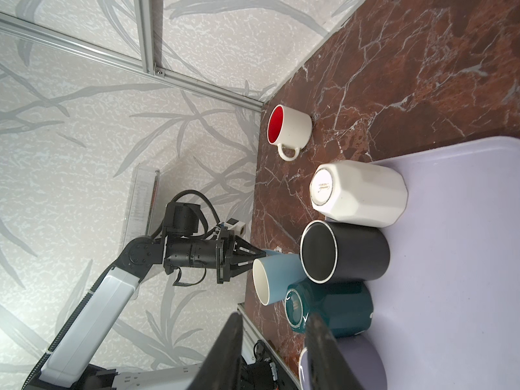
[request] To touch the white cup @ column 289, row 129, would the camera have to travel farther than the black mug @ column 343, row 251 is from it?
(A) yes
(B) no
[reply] A
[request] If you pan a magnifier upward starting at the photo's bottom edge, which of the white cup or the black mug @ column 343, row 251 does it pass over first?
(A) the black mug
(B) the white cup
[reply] A
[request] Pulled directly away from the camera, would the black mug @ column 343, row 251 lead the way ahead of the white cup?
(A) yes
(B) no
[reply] B
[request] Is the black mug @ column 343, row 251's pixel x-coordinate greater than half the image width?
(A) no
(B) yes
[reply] B
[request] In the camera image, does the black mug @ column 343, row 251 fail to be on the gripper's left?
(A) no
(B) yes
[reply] B
